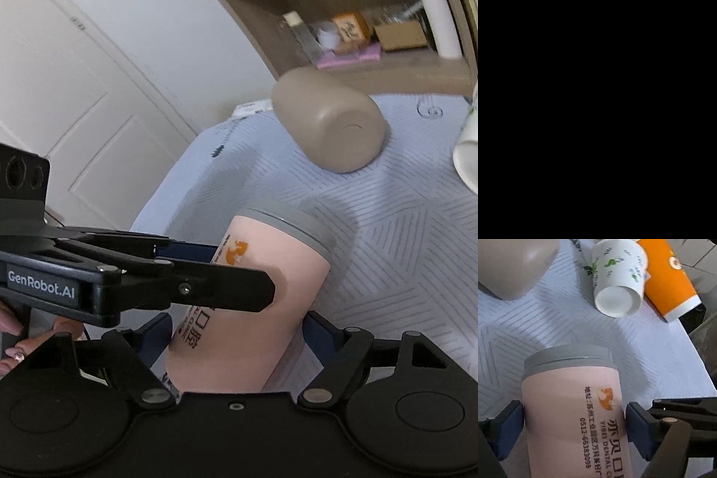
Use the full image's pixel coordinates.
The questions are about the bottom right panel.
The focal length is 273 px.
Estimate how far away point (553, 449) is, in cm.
12.6
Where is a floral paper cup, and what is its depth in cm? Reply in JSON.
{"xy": [618, 277], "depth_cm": 28.1}
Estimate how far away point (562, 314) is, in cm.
27.7
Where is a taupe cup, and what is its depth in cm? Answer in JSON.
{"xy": [489, 239], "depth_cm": 19.8}
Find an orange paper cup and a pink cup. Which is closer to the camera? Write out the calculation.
Orange paper cup: pixel (669, 272), depth: about 35.0 cm
Pink cup: pixel (573, 410), depth: about 13.1 cm
Depths: 13.1 < 35.0
Answer: pink cup
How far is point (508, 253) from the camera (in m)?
0.201
